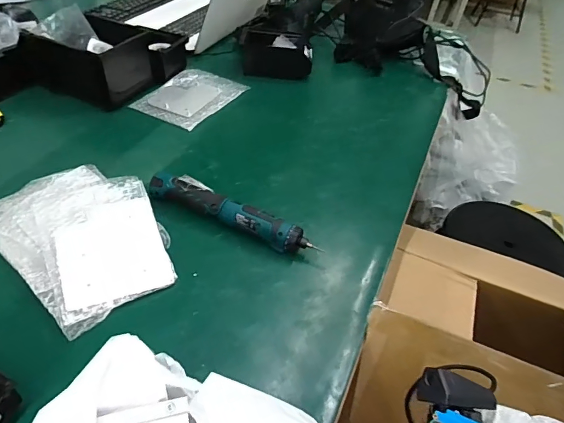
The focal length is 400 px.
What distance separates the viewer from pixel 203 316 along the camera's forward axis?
0.501 m

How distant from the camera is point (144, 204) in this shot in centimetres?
58.1

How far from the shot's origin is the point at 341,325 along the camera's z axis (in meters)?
0.495

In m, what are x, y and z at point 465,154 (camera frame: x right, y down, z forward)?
(0.555, -0.171, 1.210)

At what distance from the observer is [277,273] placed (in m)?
0.562

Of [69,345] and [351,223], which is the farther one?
[351,223]

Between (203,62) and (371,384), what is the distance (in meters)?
0.813

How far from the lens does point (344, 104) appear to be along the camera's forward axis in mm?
941

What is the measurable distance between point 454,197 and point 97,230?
3.431 ft

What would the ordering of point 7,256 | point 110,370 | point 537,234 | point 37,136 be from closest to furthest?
point 110,370 → point 7,256 → point 37,136 → point 537,234

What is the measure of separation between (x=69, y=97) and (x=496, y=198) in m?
1.224

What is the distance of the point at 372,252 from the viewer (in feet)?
1.856

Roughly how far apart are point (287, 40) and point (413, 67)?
0.392 meters

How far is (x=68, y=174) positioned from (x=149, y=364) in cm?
41.5

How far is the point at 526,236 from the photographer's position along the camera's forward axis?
1104 mm

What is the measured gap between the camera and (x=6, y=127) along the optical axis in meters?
0.746

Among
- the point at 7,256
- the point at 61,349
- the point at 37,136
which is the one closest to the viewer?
the point at 61,349

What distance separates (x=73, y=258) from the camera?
50.7 cm

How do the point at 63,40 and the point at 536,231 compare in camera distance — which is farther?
the point at 536,231

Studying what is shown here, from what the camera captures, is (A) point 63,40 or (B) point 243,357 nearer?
(B) point 243,357

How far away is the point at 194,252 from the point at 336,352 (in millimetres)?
235

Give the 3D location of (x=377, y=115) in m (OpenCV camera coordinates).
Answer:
(0.212, -0.213, 0.895)

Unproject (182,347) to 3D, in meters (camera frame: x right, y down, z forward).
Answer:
(-0.116, 0.159, 0.468)
